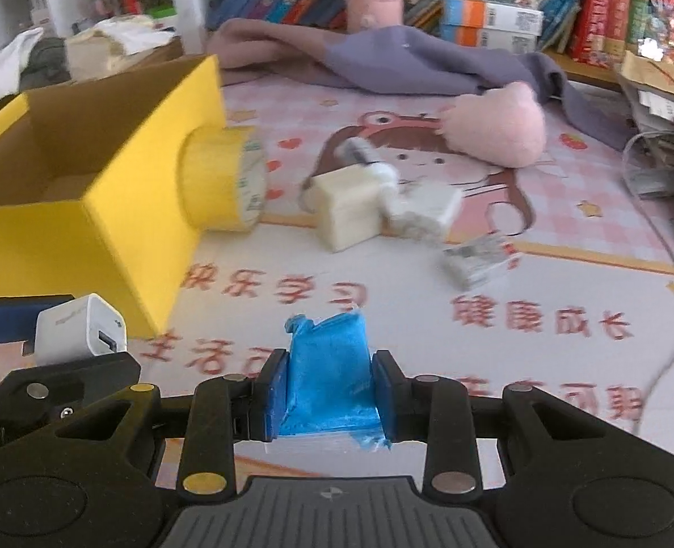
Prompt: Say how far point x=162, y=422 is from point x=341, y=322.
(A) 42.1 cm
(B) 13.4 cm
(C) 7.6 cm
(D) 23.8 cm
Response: C

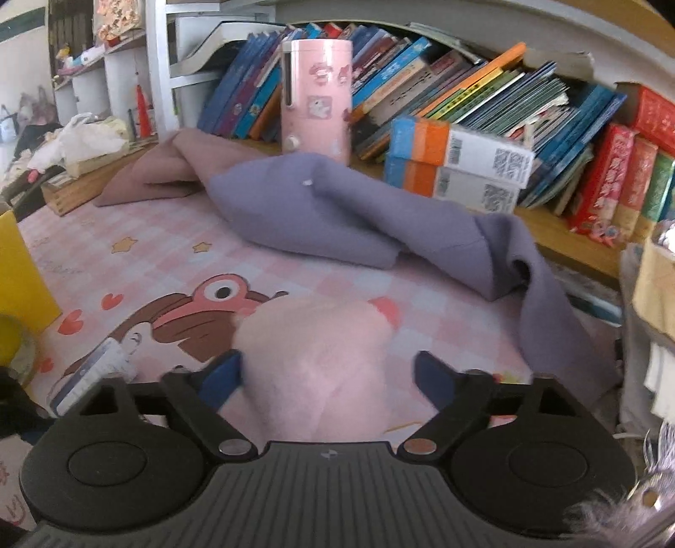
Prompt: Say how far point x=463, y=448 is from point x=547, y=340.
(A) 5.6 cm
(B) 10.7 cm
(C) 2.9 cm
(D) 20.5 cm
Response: D

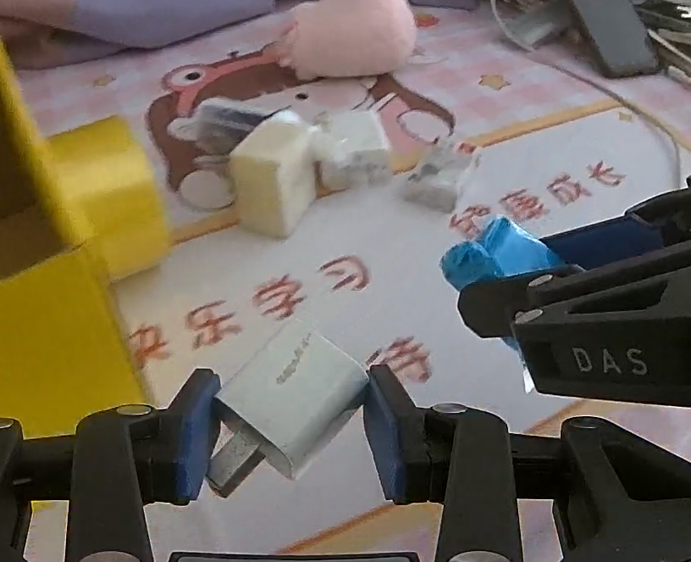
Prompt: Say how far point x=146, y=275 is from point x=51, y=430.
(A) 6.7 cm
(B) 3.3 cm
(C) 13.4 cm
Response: C

